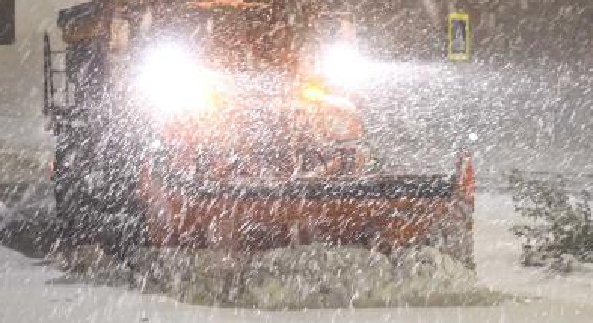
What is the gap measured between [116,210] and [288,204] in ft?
8.57

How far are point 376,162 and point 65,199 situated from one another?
462 cm

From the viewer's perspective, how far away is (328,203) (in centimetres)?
1196

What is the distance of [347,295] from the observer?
11.1 meters

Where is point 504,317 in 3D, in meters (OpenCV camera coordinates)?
(1.56, 1.17, 10.40)

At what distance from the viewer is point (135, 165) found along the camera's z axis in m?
13.0

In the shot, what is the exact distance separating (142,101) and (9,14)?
2.82 meters

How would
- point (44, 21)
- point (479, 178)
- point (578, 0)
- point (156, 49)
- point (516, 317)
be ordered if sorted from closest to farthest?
1. point (516, 317)
2. point (156, 49)
3. point (479, 178)
4. point (578, 0)
5. point (44, 21)

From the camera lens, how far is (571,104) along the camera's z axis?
42.9 metres

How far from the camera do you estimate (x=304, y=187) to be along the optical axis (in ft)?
39.0

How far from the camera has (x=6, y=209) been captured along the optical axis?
2098 centimetres

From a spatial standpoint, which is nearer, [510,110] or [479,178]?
[479,178]

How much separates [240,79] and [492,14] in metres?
29.0

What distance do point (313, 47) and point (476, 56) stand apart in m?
29.1

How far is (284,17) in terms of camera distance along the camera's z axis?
45.7 feet

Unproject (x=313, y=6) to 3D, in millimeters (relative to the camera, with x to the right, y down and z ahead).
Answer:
(168, -1560, 14074)

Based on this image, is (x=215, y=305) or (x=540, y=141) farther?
(x=540, y=141)

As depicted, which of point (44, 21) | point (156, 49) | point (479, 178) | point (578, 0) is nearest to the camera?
point (156, 49)

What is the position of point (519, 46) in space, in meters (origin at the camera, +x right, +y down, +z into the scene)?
(6.63, -3.43, 41.27)

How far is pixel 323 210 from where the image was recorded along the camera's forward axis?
39.3ft

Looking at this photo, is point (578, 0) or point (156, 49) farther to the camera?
point (578, 0)

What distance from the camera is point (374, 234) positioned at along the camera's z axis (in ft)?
39.7

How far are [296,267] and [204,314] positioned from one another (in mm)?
1031
